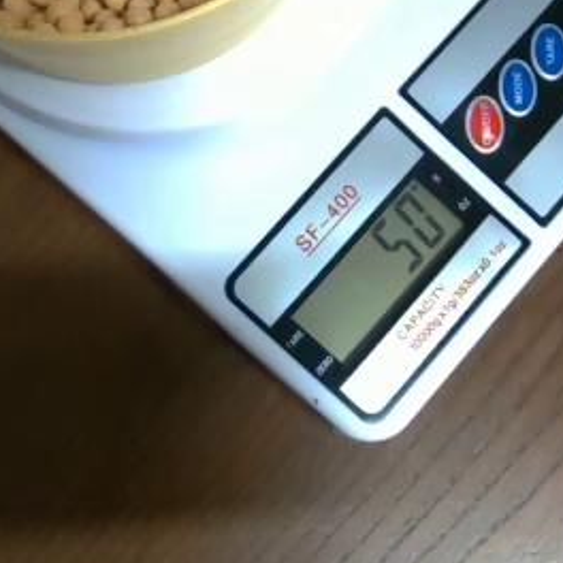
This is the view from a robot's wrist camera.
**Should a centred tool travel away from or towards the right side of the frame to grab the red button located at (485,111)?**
towards

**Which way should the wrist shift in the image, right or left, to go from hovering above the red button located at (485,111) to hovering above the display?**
left

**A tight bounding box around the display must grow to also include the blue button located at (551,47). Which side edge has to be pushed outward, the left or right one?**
right

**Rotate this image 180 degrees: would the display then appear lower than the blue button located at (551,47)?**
no

